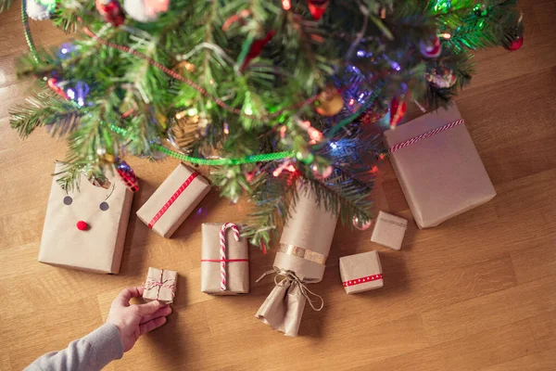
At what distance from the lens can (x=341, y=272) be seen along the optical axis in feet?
4.20

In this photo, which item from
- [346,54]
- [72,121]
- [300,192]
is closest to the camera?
[346,54]

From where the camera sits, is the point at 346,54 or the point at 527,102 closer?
the point at 346,54

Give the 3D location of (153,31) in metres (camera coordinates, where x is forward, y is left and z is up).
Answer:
(0.66, 0.18, 0.22)

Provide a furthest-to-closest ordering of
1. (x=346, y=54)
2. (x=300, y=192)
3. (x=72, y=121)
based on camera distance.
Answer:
1. (x=300, y=192)
2. (x=72, y=121)
3. (x=346, y=54)

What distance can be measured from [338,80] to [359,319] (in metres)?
0.78

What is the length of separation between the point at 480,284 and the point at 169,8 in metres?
1.11

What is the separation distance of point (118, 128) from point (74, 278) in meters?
0.72

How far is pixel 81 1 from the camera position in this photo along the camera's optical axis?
690 mm

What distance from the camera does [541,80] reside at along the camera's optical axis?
4.52 ft

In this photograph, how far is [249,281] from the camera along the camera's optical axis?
132 cm

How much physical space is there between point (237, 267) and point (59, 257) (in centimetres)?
48

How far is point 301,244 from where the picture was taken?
120 centimetres

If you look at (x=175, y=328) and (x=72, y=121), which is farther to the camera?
(x=175, y=328)

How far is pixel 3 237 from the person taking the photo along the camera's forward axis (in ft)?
4.45

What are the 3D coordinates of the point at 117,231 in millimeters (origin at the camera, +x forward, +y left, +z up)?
(1272, 438, -125)

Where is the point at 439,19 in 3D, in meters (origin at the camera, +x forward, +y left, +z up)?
(0.86, -0.30, 0.31)

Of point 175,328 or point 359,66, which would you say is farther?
point 175,328

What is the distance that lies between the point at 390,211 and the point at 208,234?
0.52 m

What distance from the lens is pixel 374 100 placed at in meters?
0.89

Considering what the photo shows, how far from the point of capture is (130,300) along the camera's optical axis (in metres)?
1.32

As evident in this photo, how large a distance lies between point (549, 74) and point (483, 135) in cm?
27

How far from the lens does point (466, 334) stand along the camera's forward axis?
4.26 feet
